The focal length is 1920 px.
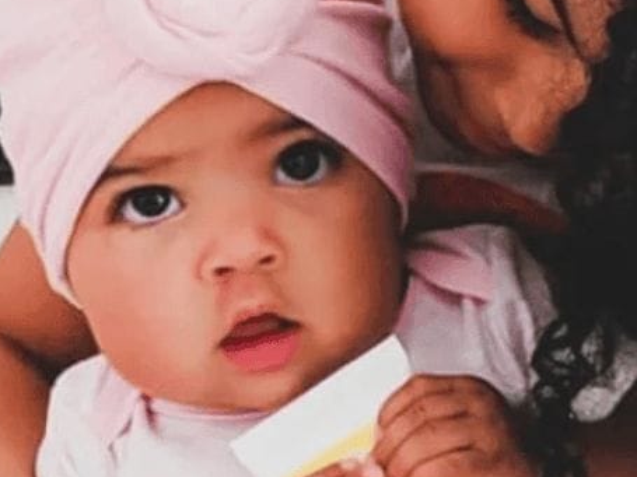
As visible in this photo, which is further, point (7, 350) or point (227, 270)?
point (7, 350)

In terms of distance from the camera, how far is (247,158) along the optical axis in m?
0.74

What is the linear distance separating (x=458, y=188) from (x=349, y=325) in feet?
0.48

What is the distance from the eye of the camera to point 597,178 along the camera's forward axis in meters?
0.73

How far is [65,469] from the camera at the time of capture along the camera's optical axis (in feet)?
2.72

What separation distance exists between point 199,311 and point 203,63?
3.7 inches

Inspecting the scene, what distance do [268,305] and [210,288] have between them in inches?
0.9

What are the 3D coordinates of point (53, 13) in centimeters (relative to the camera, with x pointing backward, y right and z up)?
(-76, -10, 9)

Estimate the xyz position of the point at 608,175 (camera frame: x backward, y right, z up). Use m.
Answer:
(-0.72, 0.11, 0.02)

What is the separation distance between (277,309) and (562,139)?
0.13 m

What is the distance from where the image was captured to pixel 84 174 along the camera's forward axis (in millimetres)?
740

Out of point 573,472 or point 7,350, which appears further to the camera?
point 7,350

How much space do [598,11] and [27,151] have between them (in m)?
0.24

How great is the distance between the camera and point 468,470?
72 centimetres

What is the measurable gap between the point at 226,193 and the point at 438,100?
0.11 m

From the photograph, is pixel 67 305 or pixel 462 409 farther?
pixel 67 305

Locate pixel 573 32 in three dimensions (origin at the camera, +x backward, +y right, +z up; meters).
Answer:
(-0.68, 0.09, 0.07)

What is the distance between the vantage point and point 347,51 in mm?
764

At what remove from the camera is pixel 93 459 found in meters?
0.83

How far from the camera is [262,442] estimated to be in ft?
2.23

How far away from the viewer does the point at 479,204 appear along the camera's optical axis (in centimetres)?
88
